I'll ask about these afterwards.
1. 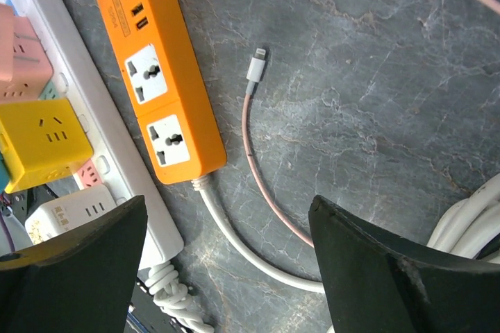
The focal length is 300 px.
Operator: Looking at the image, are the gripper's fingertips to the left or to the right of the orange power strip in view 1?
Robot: right
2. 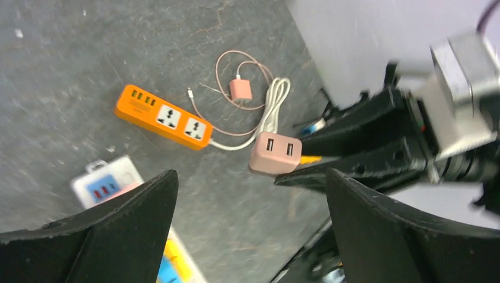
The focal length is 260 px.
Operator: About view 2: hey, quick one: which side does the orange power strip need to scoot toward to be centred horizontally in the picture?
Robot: right
